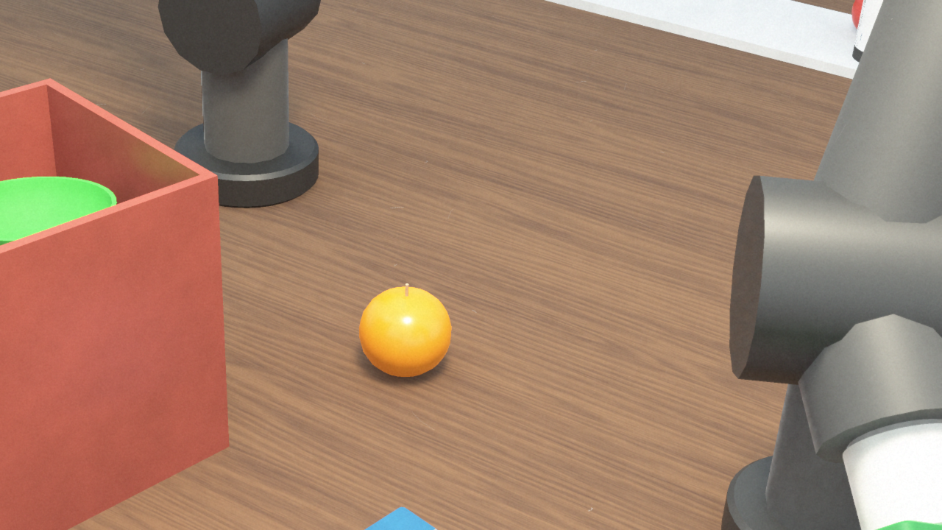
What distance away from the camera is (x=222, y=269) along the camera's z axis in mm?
1216

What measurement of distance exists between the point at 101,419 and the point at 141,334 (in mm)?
62

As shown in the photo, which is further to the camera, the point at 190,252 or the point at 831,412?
the point at 190,252

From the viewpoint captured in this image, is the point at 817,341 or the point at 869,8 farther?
the point at 869,8

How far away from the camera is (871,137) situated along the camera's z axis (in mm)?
587

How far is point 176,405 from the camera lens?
3.113 ft

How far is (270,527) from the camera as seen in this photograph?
934 mm

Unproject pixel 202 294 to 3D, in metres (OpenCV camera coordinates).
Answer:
(-0.179, 0.020, 0.925)

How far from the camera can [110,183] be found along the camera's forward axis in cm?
98.1

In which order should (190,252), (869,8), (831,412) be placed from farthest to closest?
(869,8) > (190,252) > (831,412)

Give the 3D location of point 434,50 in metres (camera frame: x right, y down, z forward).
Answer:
(-0.044, -0.259, 1.676)

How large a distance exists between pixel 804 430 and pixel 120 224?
17.47 inches

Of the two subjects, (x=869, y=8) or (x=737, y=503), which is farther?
(x=869, y=8)

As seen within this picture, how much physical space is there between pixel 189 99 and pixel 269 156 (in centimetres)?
23.8

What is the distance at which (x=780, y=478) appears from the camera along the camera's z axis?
904 millimetres

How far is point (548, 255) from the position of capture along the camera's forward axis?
1.27m

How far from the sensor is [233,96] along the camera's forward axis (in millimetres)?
1281

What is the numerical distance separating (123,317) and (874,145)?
498mm

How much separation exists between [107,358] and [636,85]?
887 millimetres

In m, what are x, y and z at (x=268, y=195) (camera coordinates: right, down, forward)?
(-0.191, -0.065, 1.308)

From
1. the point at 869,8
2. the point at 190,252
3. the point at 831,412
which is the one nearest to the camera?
the point at 831,412

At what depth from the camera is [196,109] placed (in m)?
1.50

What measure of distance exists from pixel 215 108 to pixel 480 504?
0.52 m
